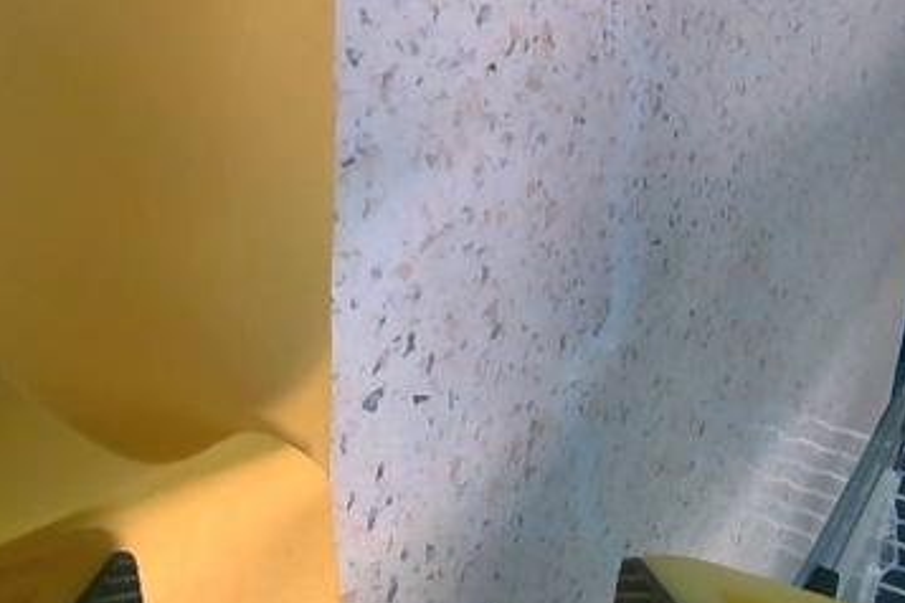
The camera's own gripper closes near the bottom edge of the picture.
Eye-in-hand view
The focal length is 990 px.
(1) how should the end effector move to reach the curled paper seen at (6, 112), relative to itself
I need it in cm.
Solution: Expressed in the hand's own frame, the displacement to the curled paper seen at (6, 112) is 3.0 cm left, 4.6 cm up and 0.7 cm forward.
